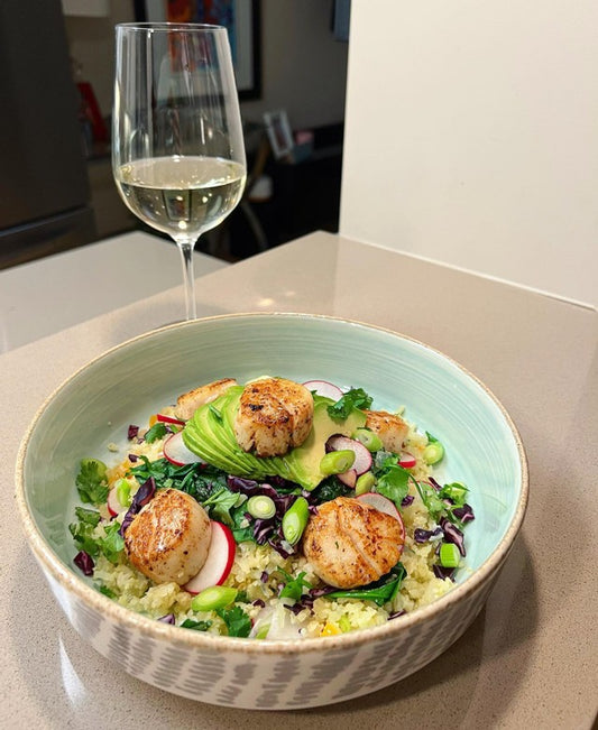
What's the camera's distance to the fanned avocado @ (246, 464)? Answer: 396 millimetres
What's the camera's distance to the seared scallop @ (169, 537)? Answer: 362 millimetres
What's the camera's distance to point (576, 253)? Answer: 629 millimetres
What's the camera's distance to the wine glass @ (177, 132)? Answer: 496 millimetres
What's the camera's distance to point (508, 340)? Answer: 584 millimetres
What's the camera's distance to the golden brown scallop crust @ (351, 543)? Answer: 362 millimetres
